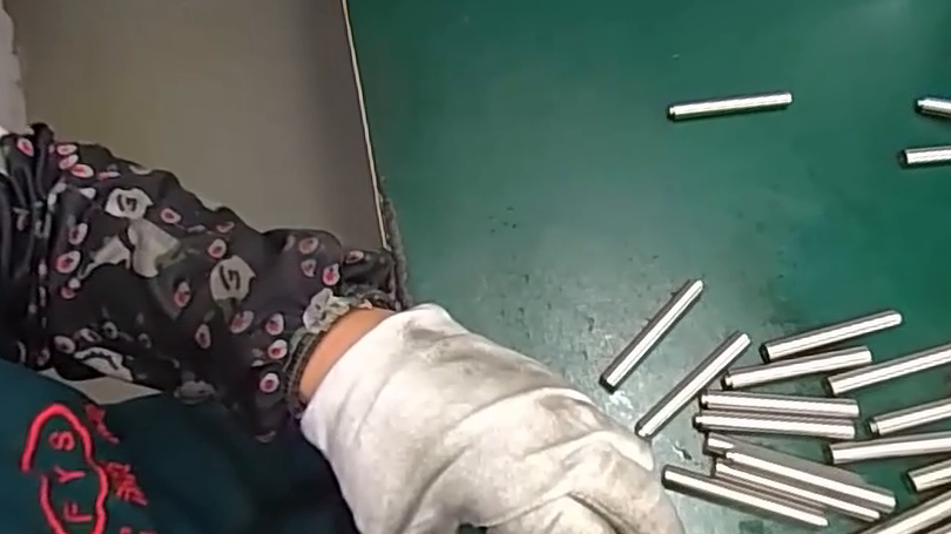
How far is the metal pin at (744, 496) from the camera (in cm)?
26.3
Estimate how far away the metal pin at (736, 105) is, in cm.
34.4
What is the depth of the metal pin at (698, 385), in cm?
27.9
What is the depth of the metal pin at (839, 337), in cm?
28.8
